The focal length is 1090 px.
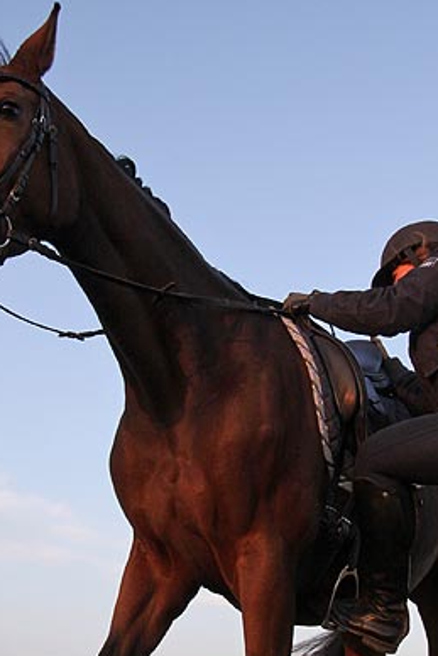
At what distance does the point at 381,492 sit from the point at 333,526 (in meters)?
0.45

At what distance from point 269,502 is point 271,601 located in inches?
17.6

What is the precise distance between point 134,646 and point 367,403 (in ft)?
5.68

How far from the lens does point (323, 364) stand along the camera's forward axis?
564 centimetres

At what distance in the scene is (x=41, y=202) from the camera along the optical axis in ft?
16.2

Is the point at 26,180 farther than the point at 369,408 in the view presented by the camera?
No

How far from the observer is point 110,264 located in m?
5.24

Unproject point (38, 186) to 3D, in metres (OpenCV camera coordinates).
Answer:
(-0.81, -0.63, 4.90)

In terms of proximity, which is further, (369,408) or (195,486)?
(369,408)

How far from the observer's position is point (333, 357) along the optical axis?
18.8 ft

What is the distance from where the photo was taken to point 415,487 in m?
5.09

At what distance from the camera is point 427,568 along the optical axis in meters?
6.80

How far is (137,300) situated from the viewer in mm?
5259

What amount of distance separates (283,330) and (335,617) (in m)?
1.50

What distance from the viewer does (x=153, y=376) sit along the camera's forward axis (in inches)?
202

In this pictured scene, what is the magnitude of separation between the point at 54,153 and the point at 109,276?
2.04 feet

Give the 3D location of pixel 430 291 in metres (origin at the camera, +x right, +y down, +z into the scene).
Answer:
(0.91, -0.16, 4.71)

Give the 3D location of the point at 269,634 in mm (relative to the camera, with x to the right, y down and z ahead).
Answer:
(220, 1327, 4655)

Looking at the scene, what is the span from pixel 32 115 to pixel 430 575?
4510 mm

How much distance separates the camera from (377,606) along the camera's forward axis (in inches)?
208
